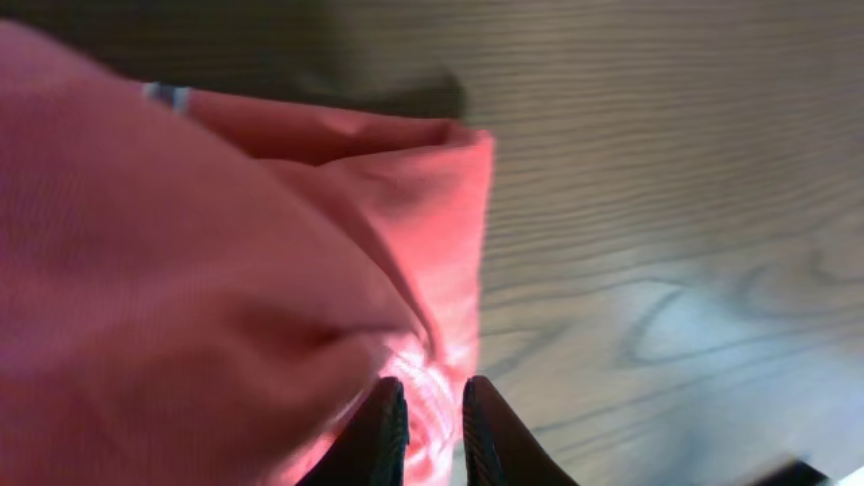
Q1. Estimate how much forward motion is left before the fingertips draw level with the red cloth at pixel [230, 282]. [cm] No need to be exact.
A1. Approximately 4 centimeters.

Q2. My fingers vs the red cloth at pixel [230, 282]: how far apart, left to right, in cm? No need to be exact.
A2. Left by 6 centimeters.

